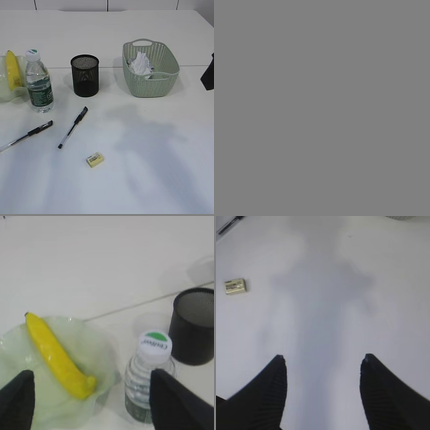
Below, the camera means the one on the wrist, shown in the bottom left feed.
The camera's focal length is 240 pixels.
Straight-line range from the fingertips to the plate at pixel (0, 370): 316 millimetres.
